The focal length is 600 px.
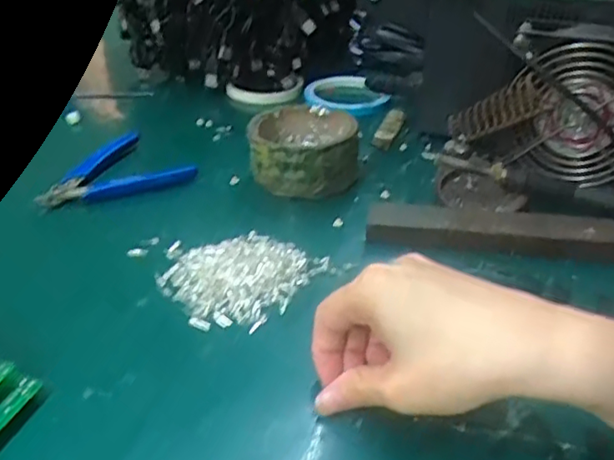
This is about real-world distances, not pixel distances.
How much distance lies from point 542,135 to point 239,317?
0.276 metres

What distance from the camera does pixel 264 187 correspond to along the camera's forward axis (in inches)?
18.55

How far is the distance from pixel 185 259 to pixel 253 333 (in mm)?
80

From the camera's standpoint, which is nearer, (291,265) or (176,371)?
(176,371)

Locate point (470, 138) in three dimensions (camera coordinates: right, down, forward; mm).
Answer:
(130, -73, 472)

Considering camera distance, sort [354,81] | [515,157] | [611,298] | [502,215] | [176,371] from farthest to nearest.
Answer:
[354,81], [515,157], [502,215], [611,298], [176,371]

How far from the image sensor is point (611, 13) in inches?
16.66

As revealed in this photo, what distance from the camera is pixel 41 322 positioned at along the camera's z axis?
0.353 m

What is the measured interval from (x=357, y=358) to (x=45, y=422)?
0.522ft

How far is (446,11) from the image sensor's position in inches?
17.56

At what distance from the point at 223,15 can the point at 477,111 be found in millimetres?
271

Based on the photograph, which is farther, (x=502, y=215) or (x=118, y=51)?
(x=118, y=51)

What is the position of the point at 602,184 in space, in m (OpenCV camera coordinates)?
(0.232, -0.036, 0.461)

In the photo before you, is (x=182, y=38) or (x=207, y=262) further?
(x=182, y=38)

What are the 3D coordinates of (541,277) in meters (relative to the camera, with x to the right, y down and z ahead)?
(0.156, 0.032, 0.393)

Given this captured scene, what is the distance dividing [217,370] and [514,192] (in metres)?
0.261

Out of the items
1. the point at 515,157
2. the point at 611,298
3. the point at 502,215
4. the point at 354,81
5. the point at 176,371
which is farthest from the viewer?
the point at 354,81

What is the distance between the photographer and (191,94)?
63.3cm

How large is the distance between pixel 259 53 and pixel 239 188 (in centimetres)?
19.9

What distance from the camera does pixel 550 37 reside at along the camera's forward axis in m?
0.420

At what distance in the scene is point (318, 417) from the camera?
301 mm

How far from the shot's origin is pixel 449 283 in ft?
0.881

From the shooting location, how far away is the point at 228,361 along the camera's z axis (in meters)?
0.330
